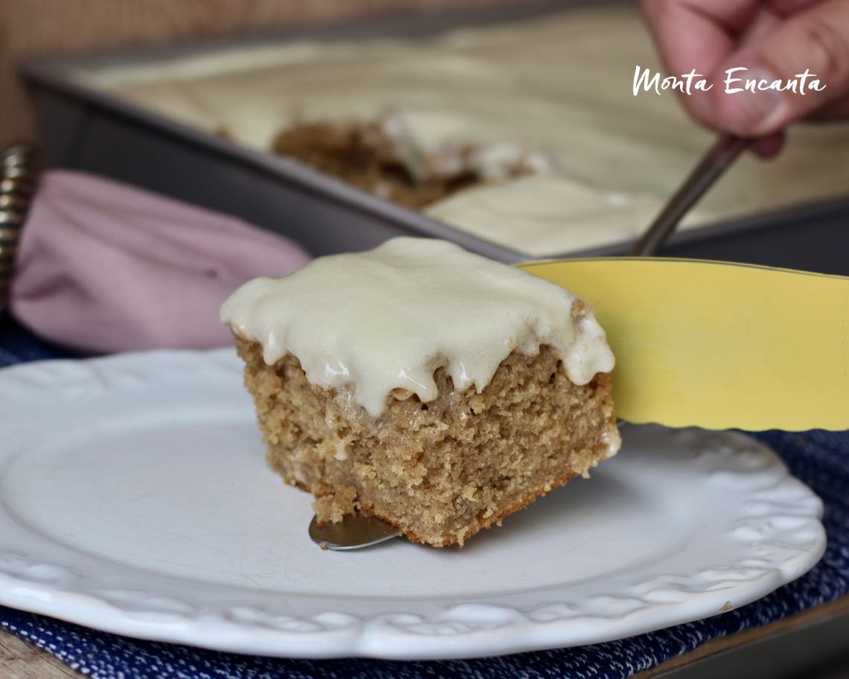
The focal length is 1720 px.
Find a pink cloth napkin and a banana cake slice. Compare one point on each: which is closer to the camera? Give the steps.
Pink cloth napkin: at (132, 267), depth ≈ 49.4 cm
Banana cake slice: at (425, 383), depth ≈ 35.6 cm
Comparison: 35.6 < 49.4
Closer to the camera: banana cake slice
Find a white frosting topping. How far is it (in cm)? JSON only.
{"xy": [411, 319], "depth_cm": 36.5}
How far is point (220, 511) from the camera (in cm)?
38.9
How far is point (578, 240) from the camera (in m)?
0.490
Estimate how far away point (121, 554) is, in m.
0.365
